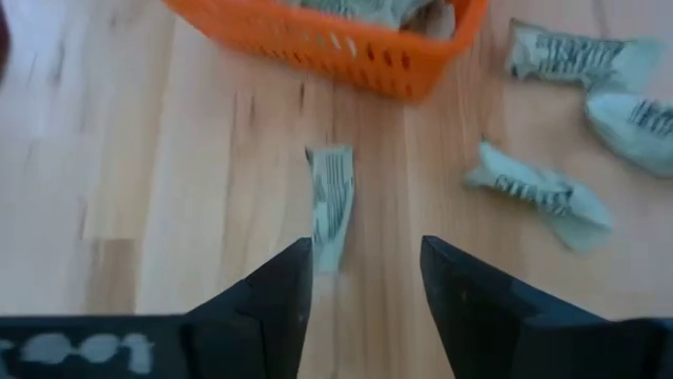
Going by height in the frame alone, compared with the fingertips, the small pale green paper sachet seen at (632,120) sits higher.
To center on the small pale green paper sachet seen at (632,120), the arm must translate right.
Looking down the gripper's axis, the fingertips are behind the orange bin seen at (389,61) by 3.4 cm.
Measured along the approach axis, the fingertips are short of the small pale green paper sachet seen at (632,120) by 3.2 cm.
